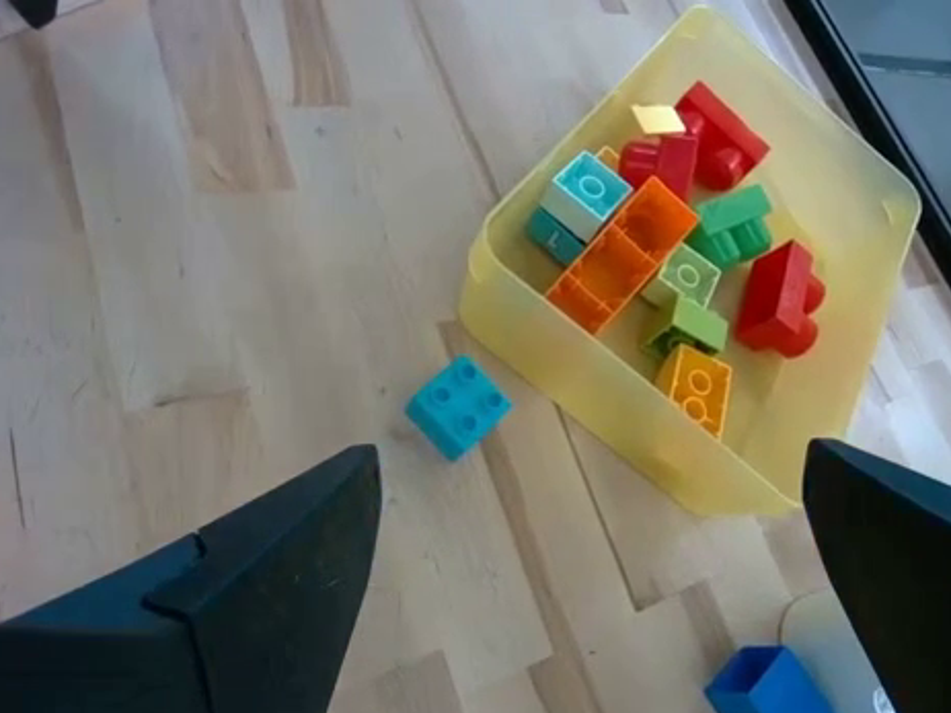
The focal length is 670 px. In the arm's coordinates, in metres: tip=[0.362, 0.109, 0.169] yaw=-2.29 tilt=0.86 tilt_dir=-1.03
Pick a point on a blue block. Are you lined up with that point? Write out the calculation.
Blue block: pixel (459, 407)
Where the gripper would land, going straight down: (417, 603)
Offset right in the image: about 0.008 m
Offset up in the image: about 0.077 m
Image right, in the arm's axes = (cos(yaw), sin(yaw)) = (cos(-2.29), sin(-2.29)) = (-0.659, -0.752)
Image up, in the arm's axes = (-sin(yaw), cos(yaw)) = (0.752, -0.659)
Move = offset right * image right + offset up * image up = 0.008 * (-0.659, -0.752) + 0.077 * (0.752, -0.659) = (0.053, -0.057) m
Goal = tip + move = (0.362, 0.109) + (0.053, -0.057) = (0.415, 0.052) m
Distance to move = sqrt(0.053^2 + (-0.057)^2) = 0.078 m
Lined up (within 0.02 m)? 0.078 >= 0.02, so no
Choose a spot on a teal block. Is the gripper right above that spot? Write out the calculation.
Teal block: pixel (586, 192)
Where the gripper would land, going straight down: (417, 603)
Offset right in the image: about 0.062 m
Offset up in the image: about 0.194 m
Image right, in the arm's axes = (cos(yaw), sin(yaw)) = (cos(-2.29), sin(-2.29)) = (-0.659, -0.752)
Image up, in the arm's axes = (-sin(yaw), cos(yaw)) = (0.752, -0.659)
Move = offset right * image right + offset up * image up = 0.062 * (-0.659, -0.752) + 0.194 * (0.752, -0.659) = (0.105, -0.174) m
Goal = tip + move = (0.362, 0.109) + (0.105, -0.174) = (0.467, -0.065) m
Distance to move = sqrt(0.105^2 + (-0.174)^2) = 0.203 m
Lined up (within 0.02 m)? 0.203 >= 0.02, so no
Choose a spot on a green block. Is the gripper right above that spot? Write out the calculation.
Green block: pixel (687, 276)
Where the gripper would land, going straight down: (417, 603)
Offset right in the image: about 0.130 m
Offset up in the image: about 0.172 m
Image right, in the arm's axes = (cos(yaw), sin(yaw)) = (cos(-2.29), sin(-2.29)) = (-0.659, -0.752)
Image up, in the arm's axes = (-sin(yaw), cos(yaw)) = (0.752, -0.659)
Move = offset right * image right + offset up * image up = 0.130 * (-0.659, -0.752) + 0.172 * (0.752, -0.659) = (0.044, -0.211) m
Goal = tip + move = (0.362, 0.109) + (0.044, -0.211) = (0.406, -0.102) m
Distance to move = sqrt(0.044^2 + (-0.211)^2) = 0.216 m
Lined up (within 0.02 m)? 0.216 >= 0.02, so no
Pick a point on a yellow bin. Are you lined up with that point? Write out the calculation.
Yellow bin: pixel (843, 196)
Where the gripper would land, going straight down: (417, 603)
Offset right in the image: about 0.252 m
Offset up in the image: about 0.258 m
Image right, in the arm's axes = (cos(yaw), sin(yaw)) = (cos(-2.29), sin(-2.29)) = (-0.659, -0.752)
Image up, in the arm's axes = (-sin(yaw), cos(yaw)) = (0.752, -0.659)
Move = offset right * image right + offset up * image up = 0.252 * (-0.659, -0.752) + 0.258 * (0.752, -0.659) = (0.028, -0.360) m
Goal = tip + move = (0.362, 0.109) + (0.028, -0.360) = (0.390, -0.251) m
Distance to move = sqrt(0.028^2 + (-0.360)^2) = 0.361 m
Lined up (within 0.02 m)? 0.361 >= 0.02, so no
